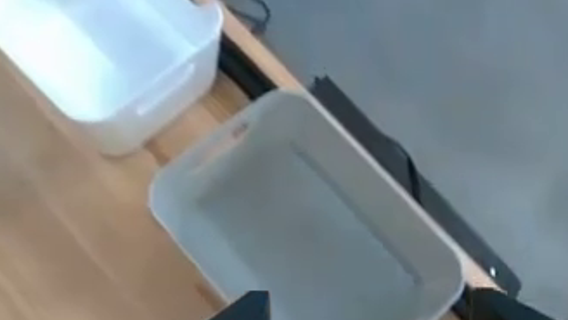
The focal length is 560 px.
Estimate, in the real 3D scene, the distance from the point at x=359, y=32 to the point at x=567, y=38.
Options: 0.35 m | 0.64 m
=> 0.64 m
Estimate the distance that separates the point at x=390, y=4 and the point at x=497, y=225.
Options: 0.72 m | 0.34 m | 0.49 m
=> 0.72 m
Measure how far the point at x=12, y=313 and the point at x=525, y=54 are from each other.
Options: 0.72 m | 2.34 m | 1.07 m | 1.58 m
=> 1.58 m
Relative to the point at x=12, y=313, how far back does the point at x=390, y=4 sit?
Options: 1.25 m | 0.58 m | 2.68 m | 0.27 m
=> 1.25 m
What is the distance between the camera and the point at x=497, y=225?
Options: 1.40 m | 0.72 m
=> 1.40 m
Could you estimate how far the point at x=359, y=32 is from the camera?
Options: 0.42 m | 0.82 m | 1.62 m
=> 1.62 m
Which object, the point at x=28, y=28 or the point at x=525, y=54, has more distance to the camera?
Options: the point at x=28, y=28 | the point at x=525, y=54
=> the point at x=525, y=54
